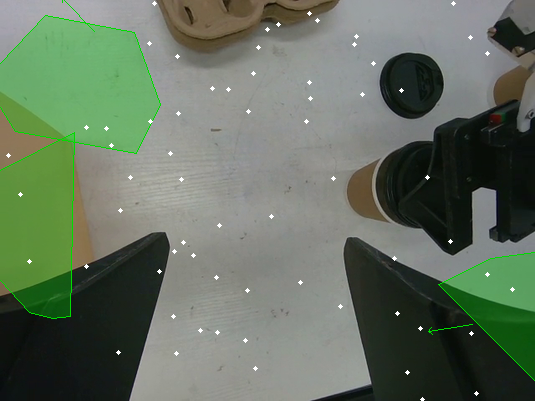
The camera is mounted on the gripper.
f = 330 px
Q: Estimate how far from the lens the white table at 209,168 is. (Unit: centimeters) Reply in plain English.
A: 38.7 centimetres from the camera.
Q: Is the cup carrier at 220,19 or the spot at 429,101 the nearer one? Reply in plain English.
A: The cup carrier at 220,19 is closer to the camera.
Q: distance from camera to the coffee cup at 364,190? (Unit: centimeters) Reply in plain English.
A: 36.9 centimetres.
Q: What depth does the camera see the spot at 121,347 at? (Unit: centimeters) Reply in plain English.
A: Looks like 10.5 centimetres.
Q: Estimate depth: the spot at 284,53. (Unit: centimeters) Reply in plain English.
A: The spot at 284,53 sits about 41.3 centimetres away.
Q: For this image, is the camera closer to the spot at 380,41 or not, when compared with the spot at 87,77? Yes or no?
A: No
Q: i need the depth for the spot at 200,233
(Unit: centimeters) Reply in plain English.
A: It's about 38.2 centimetres away.
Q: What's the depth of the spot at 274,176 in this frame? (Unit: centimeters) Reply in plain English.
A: 40.5 centimetres or so.
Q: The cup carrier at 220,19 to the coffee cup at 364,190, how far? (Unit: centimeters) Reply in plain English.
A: It's about 24.9 centimetres.
